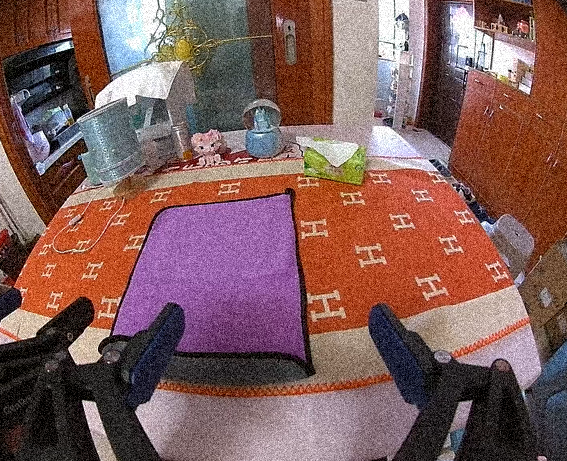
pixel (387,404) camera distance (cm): 21
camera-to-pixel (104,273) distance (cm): 37
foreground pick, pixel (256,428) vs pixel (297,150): pixel (256,428)
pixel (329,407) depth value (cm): 22
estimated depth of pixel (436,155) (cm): 221
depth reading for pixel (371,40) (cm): 58
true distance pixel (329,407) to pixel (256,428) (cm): 9
